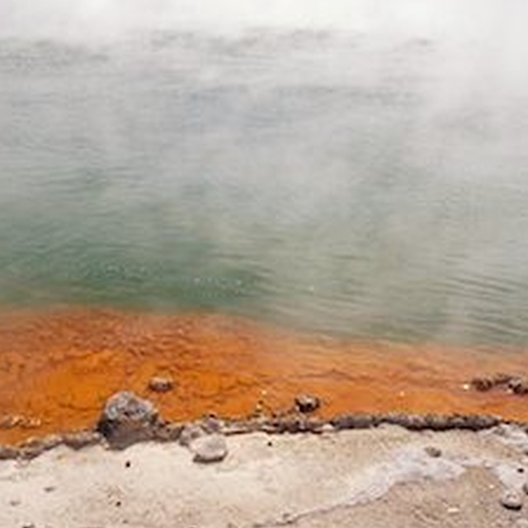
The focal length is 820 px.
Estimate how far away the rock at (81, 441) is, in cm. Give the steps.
Edge pixels: (60, 442), (101, 438)
Actual size ≈ 32.4 cm
Size in pixels = √((101 − 60)² + (442 − 438)²) = 41 px
Depth = focal length × actual size / size in pixels = 820 × 32.4 / 41 = 648.0 cm
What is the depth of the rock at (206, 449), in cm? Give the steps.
Edge pixels: (189, 448), (228, 448)
Actual size ≈ 29.6 cm
Size in pixels = 228 − 189 = 39 px
Depth = focal length × actual size / size in pixels = 820 × 29.6 / 39 = 622.4 cm
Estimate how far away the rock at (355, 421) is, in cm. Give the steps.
Edge pixels: (330, 422), (375, 420)
Actual size ≈ 36.8 cm
Size in pixels = √((375 − 330)² + (422 − 420)²) = 45 px
Depth = focal length × actual size / size in pixels = 820 × 36.8 / 45 = 670.6 cm
